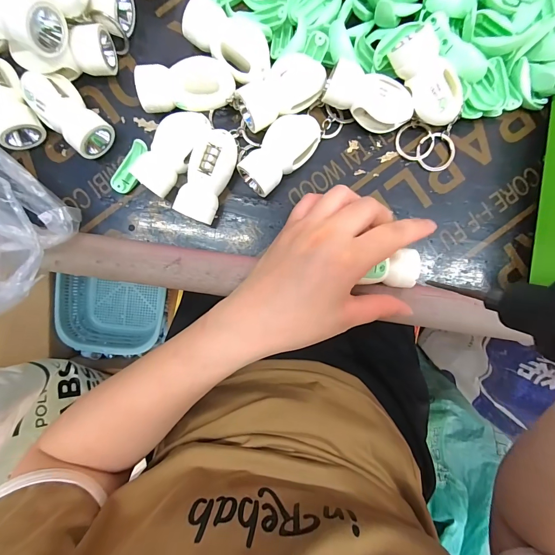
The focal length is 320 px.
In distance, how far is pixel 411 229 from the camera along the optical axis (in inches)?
8.09

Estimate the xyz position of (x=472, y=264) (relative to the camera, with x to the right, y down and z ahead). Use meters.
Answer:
(0.157, -0.010, 0.257)

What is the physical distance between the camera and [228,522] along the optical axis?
218mm

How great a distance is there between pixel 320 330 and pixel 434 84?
0.186 metres

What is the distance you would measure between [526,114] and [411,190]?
108 mm

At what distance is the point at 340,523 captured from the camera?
0.721 feet

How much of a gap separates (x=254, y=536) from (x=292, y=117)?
0.293 meters

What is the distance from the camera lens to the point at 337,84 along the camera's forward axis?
225mm

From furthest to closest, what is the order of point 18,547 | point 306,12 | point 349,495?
point 349,495 > point 306,12 > point 18,547

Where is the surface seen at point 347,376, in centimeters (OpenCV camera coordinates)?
(7.3, 10.3, 33.3)

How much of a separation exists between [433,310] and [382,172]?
0.377 feet

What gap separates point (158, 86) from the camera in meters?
0.225

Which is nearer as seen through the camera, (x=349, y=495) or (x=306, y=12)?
(x=306, y=12)

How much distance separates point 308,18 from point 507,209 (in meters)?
0.213

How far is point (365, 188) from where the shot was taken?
255 mm

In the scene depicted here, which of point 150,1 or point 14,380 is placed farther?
point 14,380

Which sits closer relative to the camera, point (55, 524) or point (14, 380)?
point (55, 524)

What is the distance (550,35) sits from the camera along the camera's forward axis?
0.232m

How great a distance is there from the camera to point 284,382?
0.319 m

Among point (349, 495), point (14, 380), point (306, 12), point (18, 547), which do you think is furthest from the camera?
point (14, 380)

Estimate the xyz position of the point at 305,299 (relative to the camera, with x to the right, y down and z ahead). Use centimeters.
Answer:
(1.7, 1.3, 19.8)

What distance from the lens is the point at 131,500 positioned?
24.5cm

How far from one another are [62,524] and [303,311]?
20.6cm
